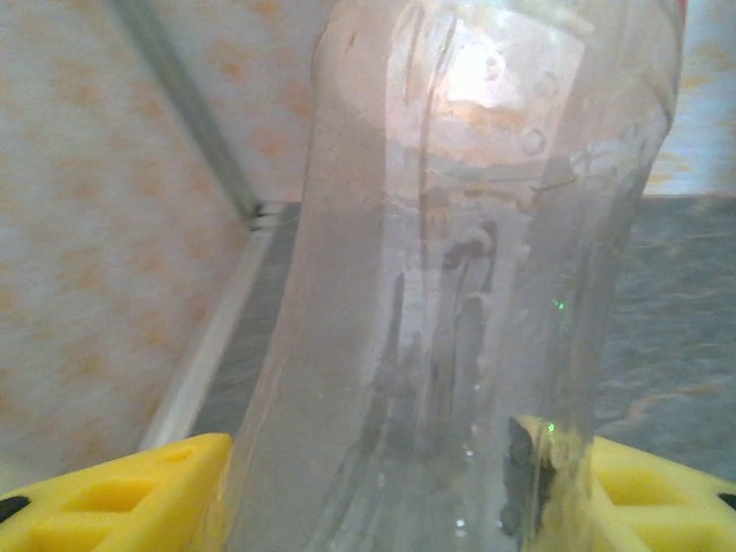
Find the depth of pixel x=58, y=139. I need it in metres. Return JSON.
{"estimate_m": 0.442}
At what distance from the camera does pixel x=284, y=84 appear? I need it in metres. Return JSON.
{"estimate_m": 0.557}
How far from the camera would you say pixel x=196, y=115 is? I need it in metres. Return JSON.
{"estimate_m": 0.596}
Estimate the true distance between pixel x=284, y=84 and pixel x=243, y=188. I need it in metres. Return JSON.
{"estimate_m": 0.202}
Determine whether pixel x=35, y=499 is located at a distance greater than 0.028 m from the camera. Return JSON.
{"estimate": true}
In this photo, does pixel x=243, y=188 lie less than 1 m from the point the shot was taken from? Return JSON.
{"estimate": true}
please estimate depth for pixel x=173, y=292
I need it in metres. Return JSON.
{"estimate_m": 0.606}
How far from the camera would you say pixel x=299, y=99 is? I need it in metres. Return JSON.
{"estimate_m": 0.568}
